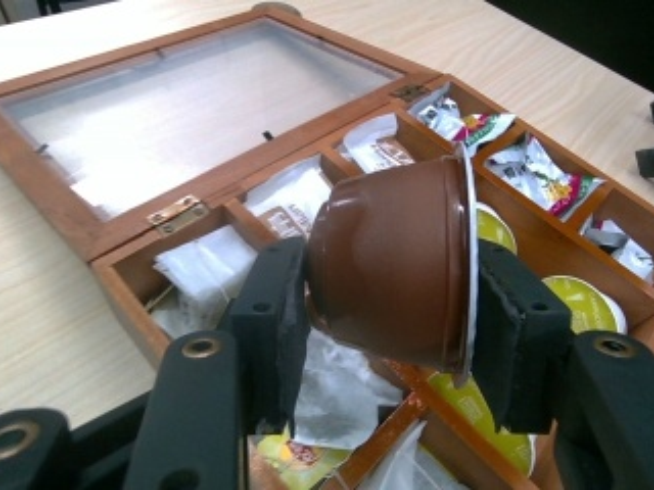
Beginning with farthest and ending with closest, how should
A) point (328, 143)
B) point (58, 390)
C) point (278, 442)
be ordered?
point (328, 143) > point (58, 390) > point (278, 442)

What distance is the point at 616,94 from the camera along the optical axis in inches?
17.17

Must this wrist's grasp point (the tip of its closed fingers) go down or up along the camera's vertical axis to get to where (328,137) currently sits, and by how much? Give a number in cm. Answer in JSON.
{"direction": "up", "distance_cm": 6.8}

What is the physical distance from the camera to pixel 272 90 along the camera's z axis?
0.342m

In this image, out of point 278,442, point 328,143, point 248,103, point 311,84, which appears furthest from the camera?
point 311,84

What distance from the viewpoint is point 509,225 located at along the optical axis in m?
0.253

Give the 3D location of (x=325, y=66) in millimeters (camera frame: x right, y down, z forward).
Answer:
(-1, -149, 368)

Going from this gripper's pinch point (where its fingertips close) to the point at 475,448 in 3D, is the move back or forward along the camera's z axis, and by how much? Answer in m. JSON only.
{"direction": "forward", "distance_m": 0.045}

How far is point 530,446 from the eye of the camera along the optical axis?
0.167 m

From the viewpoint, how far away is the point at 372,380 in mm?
172

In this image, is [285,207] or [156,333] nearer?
[156,333]

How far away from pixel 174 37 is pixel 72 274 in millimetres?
216

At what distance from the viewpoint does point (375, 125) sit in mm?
261

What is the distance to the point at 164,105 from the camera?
31.3 centimetres

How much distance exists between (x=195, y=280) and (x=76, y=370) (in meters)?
0.076

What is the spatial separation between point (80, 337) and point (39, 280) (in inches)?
1.65

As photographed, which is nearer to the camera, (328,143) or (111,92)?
(328,143)

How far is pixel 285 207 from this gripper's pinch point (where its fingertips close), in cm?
12.2

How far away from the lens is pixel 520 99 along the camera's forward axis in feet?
1.322

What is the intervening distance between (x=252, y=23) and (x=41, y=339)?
0.305 metres

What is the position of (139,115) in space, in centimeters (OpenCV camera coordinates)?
(-12.7, -8.8, 30.4)

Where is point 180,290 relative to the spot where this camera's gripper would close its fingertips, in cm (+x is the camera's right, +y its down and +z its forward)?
(-7.4, 1.2, 7.4)

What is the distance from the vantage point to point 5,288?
225 mm

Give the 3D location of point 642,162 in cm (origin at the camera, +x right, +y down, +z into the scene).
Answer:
(25.5, -6.7, 34.8)

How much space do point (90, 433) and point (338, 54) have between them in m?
0.340

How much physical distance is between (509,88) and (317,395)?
0.364 meters
